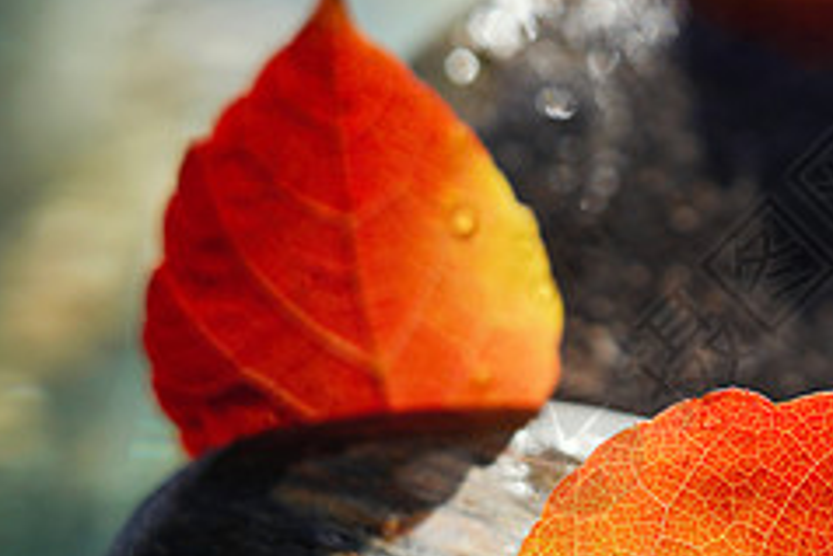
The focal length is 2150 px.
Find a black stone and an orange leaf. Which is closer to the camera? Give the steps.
Black stone: at (761, 187), depth: about 25.9 cm
Orange leaf: at (344, 257), depth: about 21.0 cm
Compare the depths: 21.0 < 25.9
Closer to the camera: orange leaf
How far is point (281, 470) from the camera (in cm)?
20.8
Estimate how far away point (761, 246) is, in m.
0.25
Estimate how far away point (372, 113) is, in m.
0.20
